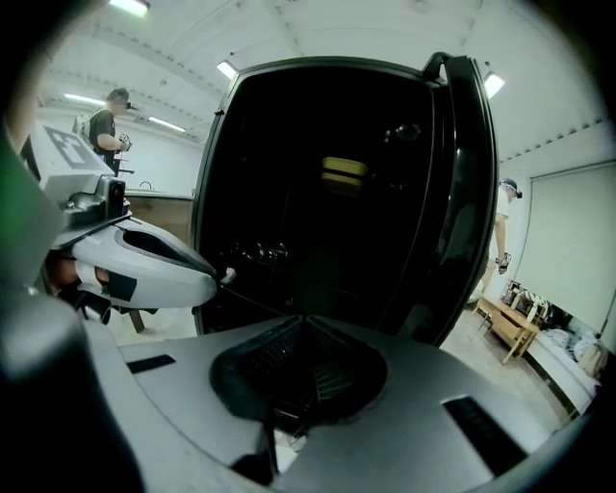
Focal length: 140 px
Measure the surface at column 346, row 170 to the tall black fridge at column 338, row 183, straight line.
About 3.8 centimeters apart.
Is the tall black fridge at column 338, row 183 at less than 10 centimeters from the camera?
no
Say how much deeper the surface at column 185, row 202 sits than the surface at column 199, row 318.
by 39.7 centimeters
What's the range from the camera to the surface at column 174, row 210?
Roughly 61.1 centimeters from the viewpoint.
